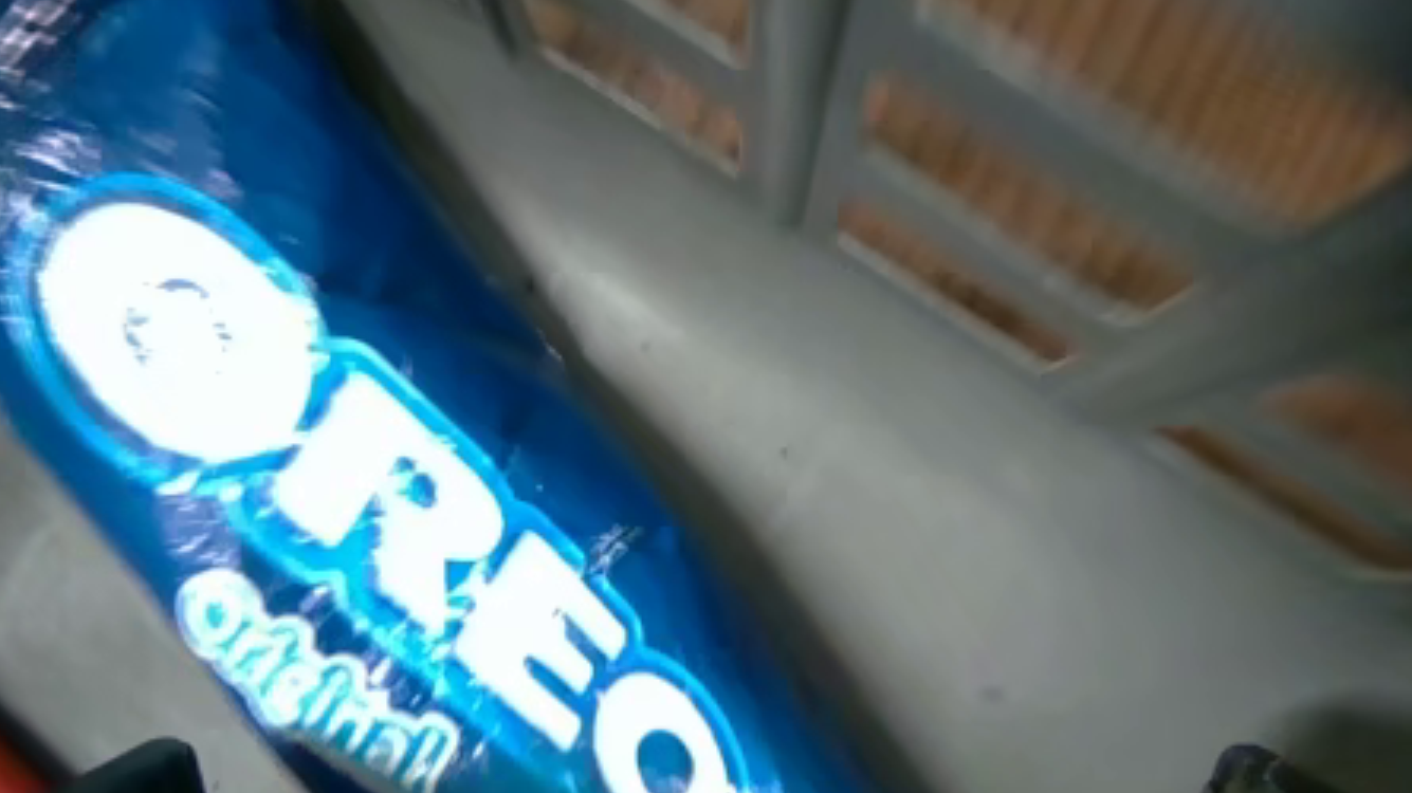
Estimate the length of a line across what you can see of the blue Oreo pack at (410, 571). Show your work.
Actual size ≈ 4.5 cm
Edge pixels: (246, 704), (592, 426)
Size in the image = √((592 - 246)² + (704 - 426)²) = 444 px
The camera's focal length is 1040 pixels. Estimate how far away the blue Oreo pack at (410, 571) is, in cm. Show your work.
Depth = focal length · actual size / size in the image = 1040 · 4.5 / 444 = 10.5 cm
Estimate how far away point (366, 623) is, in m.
0.102
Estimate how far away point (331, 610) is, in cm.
10.2
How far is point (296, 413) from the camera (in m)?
0.101
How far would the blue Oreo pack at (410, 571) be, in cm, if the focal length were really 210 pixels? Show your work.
Depth = focal length · actual size / size in the image = 210 · 4.5 / 444 = 2.1 cm
